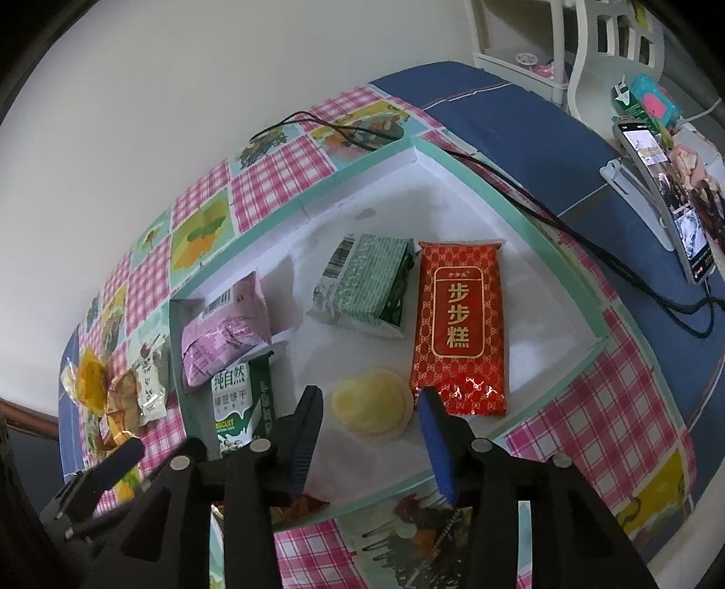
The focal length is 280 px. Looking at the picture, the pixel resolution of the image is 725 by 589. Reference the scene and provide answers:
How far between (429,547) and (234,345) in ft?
0.636

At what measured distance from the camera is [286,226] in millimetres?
238

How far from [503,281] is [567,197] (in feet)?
0.383

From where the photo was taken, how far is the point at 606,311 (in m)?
0.143

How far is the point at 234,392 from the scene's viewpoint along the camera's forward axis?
0.173m

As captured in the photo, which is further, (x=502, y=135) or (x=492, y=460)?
(x=502, y=135)

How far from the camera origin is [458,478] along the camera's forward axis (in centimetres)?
6.6

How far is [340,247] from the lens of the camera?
0.187 m

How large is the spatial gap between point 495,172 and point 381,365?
7.58 inches

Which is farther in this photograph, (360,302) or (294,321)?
(294,321)

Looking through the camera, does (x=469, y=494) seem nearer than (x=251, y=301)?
Yes

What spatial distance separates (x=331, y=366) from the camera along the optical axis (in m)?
0.187

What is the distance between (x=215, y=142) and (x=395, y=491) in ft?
1.637

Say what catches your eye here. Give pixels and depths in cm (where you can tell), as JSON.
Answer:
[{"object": "round yellow cake", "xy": [369, 403], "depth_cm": 13.8}, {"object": "green pack", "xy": [367, 285], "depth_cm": 16.9}, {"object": "stand", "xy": [639, 199]}, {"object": "long red pack", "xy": [458, 326], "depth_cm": 16.2}, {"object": "black cable", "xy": [560, 224]}, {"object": "pink pack", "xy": [226, 330], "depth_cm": 18.3}]

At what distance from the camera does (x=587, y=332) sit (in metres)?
0.134

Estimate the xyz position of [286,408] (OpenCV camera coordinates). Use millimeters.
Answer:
(-58, 64, 186)

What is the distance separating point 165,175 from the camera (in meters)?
0.326

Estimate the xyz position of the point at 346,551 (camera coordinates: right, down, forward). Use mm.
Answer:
(-14, 155, 138)
